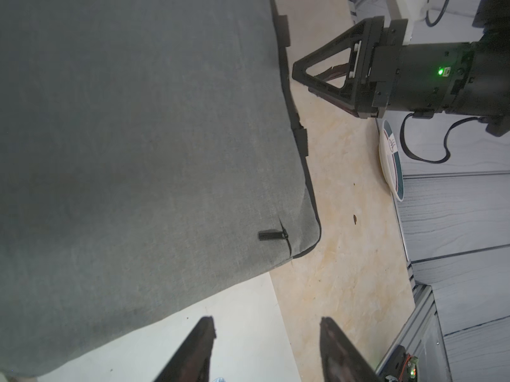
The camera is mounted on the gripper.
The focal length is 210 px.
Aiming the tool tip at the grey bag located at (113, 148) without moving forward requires 11cm to the left and 5cm up.
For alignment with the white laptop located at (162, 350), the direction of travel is left.
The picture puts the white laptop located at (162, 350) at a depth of 20cm.
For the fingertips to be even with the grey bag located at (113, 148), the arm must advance 9cm.
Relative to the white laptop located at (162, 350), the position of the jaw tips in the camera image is higher.
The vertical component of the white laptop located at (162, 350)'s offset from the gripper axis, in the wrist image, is 12cm down.
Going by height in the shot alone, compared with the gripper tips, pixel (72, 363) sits lower.
